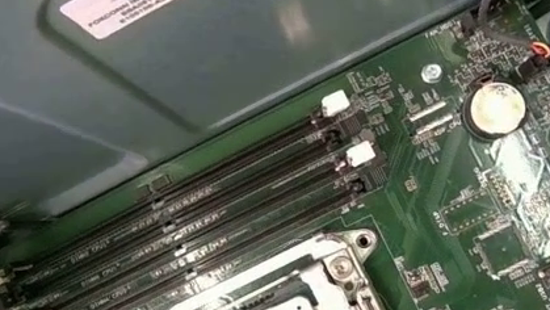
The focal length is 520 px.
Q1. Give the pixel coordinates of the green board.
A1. (502,225)

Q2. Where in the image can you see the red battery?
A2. No red battery visible.

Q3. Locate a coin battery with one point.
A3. (494,108)

